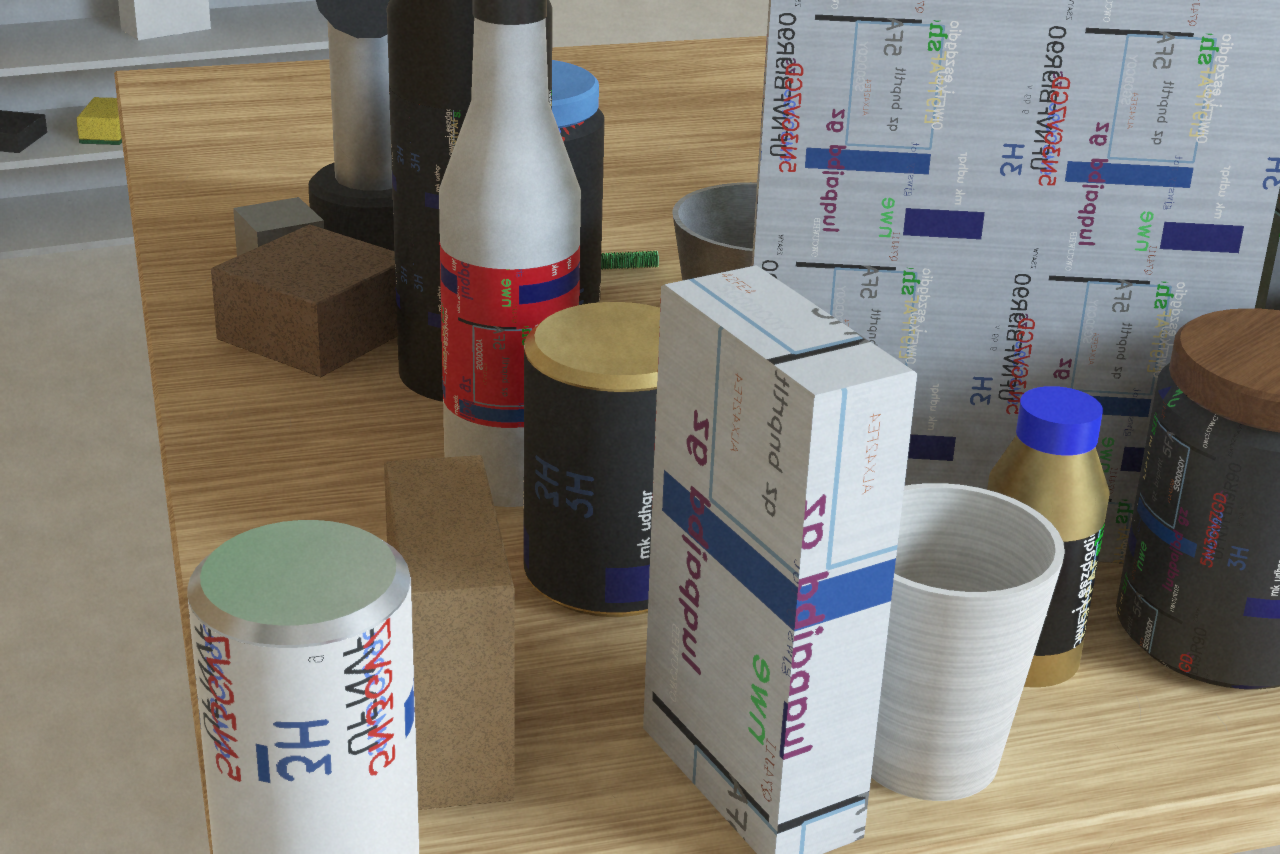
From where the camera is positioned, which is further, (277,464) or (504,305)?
(277,464)

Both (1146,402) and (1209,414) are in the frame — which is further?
(1146,402)

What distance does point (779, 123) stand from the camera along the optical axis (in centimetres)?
72.6

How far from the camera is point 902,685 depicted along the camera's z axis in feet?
2.110

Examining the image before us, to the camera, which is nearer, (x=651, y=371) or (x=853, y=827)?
(x=853, y=827)

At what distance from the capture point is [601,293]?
3.409 ft

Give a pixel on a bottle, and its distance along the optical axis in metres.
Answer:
(503, 240), 0.775 metres

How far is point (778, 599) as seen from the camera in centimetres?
58.9

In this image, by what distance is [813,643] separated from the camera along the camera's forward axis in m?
0.592

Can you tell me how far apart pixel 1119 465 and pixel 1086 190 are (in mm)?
125

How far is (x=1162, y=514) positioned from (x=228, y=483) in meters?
0.405

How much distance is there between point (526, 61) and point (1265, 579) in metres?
0.350

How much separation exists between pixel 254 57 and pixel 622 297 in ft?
6.438

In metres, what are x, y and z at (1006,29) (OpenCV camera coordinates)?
(0.137, -0.148, 0.703)

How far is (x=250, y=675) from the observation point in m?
0.544

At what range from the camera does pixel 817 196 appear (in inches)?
29.09

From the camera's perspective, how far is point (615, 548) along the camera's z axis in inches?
29.22

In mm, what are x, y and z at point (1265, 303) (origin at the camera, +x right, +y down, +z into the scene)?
(317, -63, 955)
